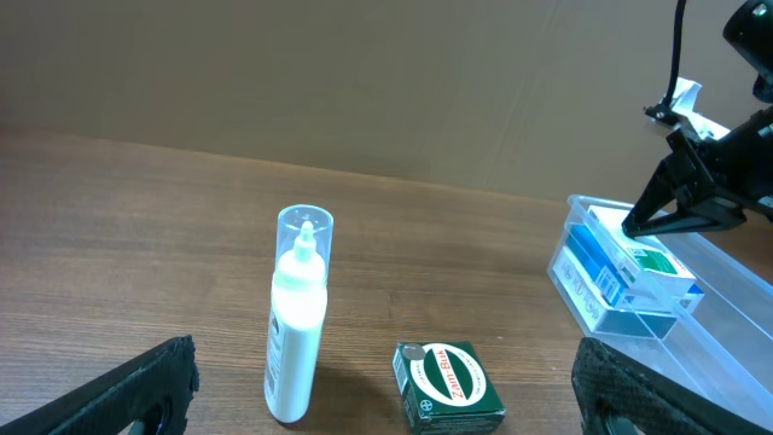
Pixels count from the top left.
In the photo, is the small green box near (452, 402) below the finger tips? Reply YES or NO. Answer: YES
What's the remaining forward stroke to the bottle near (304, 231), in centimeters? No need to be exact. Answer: about 10 centimeters
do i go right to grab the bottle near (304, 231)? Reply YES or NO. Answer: NO
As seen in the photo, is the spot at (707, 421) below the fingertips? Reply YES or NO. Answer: YES
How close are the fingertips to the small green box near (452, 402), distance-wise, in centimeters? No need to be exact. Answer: about 19 centimeters
